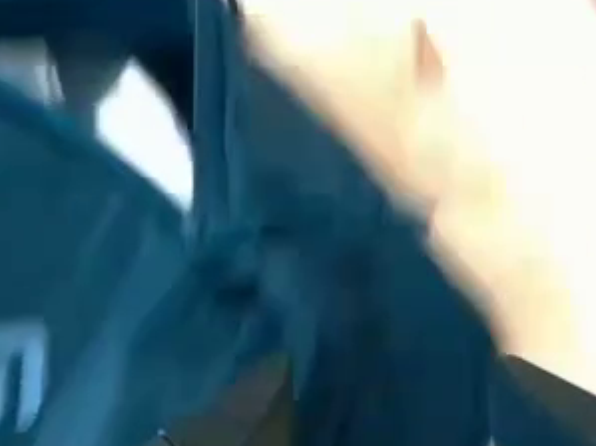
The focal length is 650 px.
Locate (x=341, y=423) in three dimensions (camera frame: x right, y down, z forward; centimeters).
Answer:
(1.1, 5.1, 15.9)

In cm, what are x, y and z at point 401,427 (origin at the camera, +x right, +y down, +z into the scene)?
(2.7, 5.3, 16.2)

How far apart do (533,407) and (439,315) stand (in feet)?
0.32

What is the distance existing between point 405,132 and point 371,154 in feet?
0.05

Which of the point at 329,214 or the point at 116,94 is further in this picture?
the point at 116,94

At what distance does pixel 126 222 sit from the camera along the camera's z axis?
0.20 meters

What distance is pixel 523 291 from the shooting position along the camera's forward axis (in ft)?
0.63

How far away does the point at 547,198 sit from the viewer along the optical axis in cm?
19.8

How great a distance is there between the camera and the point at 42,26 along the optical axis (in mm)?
253

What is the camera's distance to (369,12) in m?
0.26

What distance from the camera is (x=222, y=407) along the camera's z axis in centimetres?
8.0

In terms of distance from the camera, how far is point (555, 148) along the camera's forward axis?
0.663ft

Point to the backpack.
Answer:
[351,365]

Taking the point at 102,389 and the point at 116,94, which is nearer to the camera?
the point at 102,389

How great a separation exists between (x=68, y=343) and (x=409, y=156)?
126mm

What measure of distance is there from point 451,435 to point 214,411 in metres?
0.10

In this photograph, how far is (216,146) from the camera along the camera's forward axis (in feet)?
0.61
